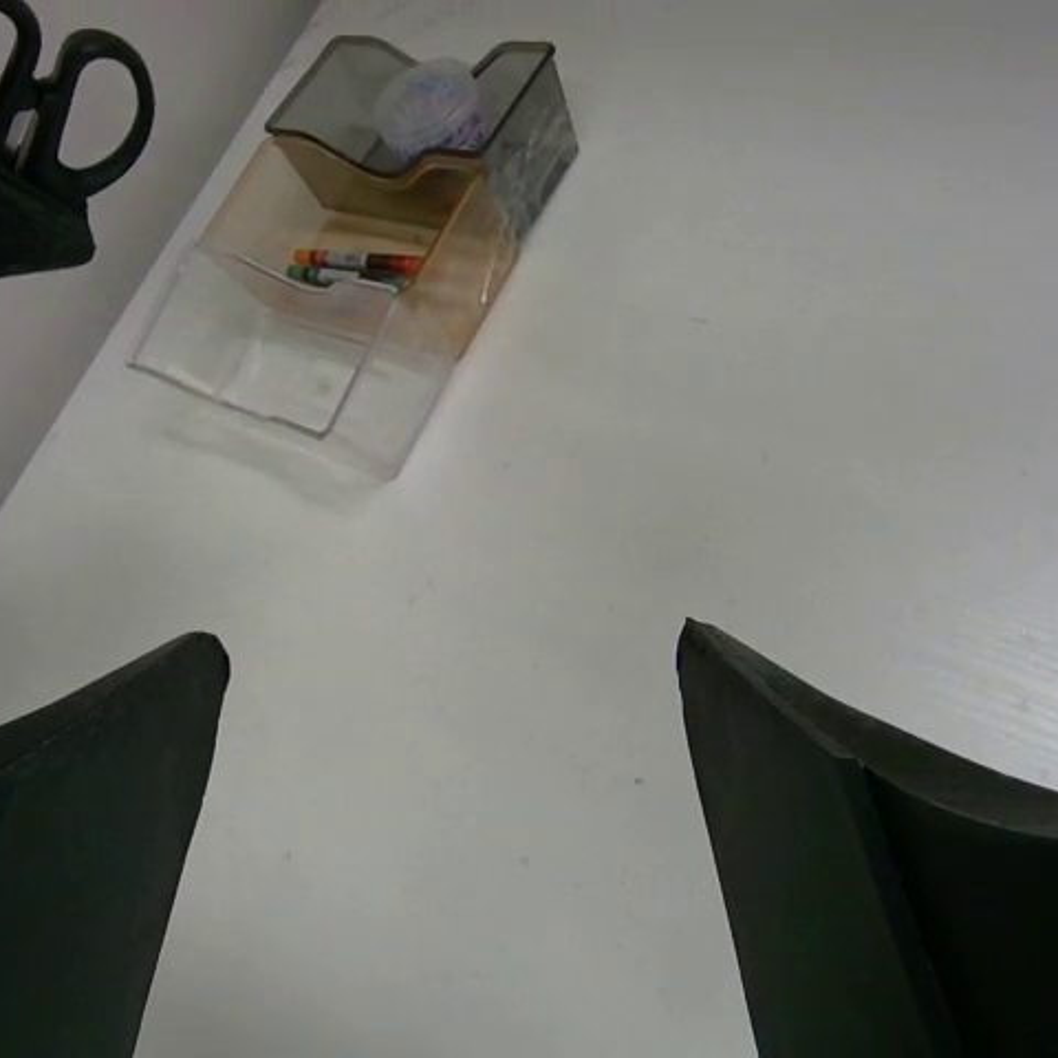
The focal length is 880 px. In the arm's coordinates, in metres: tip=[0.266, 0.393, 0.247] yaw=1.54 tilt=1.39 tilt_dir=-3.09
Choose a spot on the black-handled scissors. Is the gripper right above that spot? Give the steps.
Black-handled scissors: at (18, 93)
Where the gripper would land: (703, 840)
Offset right in the picture ≈ -0.115 m
Offset up in the picture ≈ 0.169 m
Picture right, in the arm's axes = (cos(yaw), sin(yaw)) = (cos(1.54), sin(1.54)) = (0.031, 1.000)
Picture up, in the arm's axes = (-sin(yaw), cos(yaw)) = (-1.000, 0.031)
Move = offset right × picture right + offset up × picture up = -0.115 × (0.031, 1.000) + 0.169 × (-1.000, 0.031) = (-0.173, -0.110) m
New position = tip + move = (0.266, 0.393) + (-0.173, -0.110) = (0.093, 0.283) m
Distance to move = √((-0.173)² + (-0.110)²) = 0.205 m
Lined up (within 0.02 m)? 0.205 ≥ 0.02, so no
